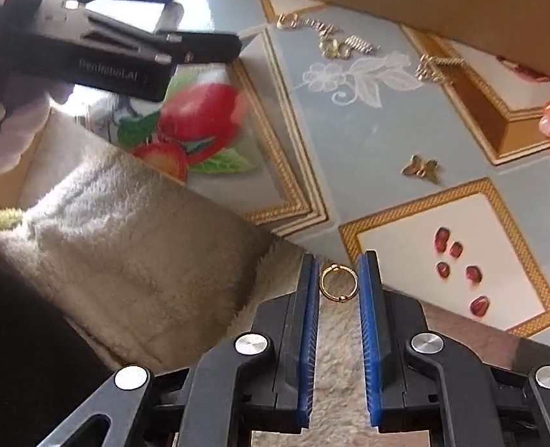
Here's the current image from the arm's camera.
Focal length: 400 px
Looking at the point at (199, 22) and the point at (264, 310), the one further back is the point at (199, 22).
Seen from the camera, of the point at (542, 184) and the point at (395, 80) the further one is the point at (395, 80).
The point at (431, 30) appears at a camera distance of 7.3 inches.
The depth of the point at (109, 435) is 2.4 inches.
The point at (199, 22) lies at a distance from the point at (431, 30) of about 5.9 inches.
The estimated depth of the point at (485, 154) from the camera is 6.0 inches.
